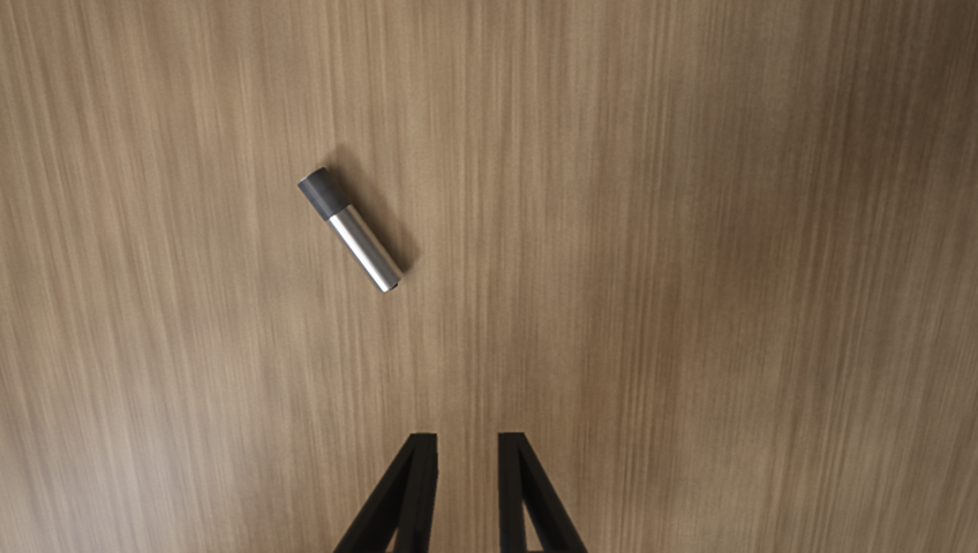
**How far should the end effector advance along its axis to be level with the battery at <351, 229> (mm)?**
about 95 mm

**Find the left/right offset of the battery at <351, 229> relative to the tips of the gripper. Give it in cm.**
left: 4 cm

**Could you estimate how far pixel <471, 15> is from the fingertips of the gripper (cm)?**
about 14 cm

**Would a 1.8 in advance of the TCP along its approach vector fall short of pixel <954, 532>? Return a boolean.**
true

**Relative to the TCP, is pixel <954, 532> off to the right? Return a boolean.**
true

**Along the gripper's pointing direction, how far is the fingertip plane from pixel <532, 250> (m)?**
about 0.11 m

